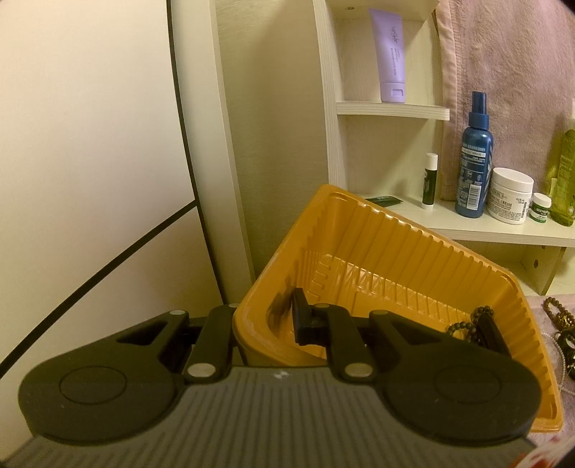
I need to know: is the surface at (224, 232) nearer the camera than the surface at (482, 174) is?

no

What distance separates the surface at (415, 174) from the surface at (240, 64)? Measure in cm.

29.2 cm

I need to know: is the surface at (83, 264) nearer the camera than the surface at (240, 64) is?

yes

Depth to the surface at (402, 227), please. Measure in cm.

25.4 cm

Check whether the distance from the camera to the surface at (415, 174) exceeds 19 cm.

yes

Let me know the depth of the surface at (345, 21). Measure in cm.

25.8 cm

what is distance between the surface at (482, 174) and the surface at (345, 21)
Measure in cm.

25.3 cm

